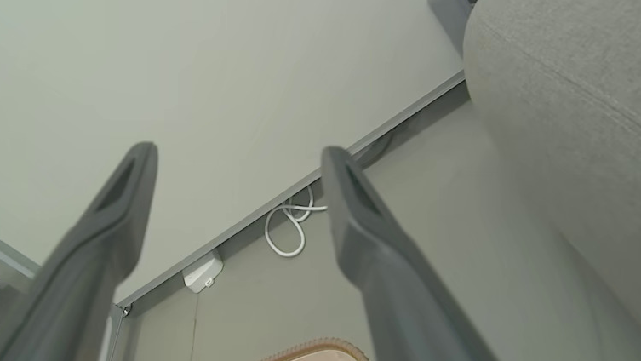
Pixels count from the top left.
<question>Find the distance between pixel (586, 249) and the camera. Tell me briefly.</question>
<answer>From the lens, pixel (586, 249) is about 15.0 inches away.</answer>
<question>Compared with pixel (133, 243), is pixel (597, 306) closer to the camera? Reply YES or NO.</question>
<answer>NO</answer>
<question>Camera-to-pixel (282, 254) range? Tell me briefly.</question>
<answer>The camera depth at pixel (282, 254) is 34.1 inches.</answer>
